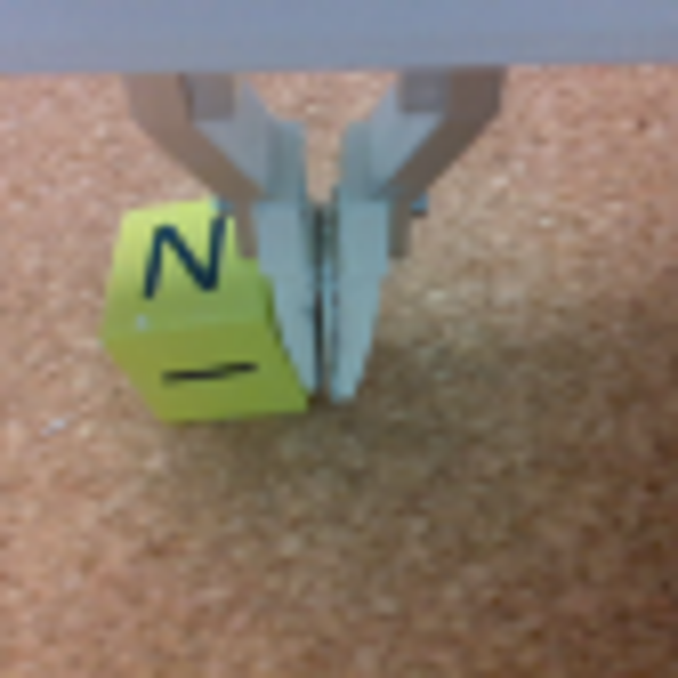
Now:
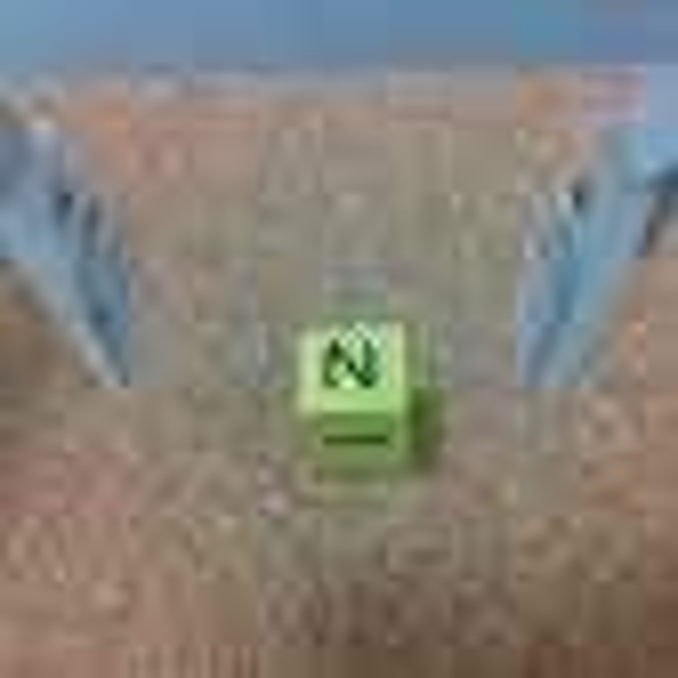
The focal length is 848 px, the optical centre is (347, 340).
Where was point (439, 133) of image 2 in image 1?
out of view
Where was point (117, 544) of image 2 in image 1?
out of view
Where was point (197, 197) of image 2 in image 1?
out of view
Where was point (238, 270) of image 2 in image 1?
out of view
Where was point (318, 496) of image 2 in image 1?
[18, 475]
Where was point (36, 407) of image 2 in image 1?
out of view
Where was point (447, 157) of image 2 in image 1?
out of view
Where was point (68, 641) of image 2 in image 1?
out of view
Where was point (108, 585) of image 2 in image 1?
out of view
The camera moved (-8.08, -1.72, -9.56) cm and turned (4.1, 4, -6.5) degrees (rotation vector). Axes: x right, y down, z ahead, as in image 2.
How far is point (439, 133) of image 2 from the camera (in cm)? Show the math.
Match in image 1: out of view, so can't triangulate
Depth by eye ≈ 40.2 cm
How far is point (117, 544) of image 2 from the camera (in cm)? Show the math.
Match in image 1: out of view, so can't triangulate
Depth by eye ≈ 27.3 cm
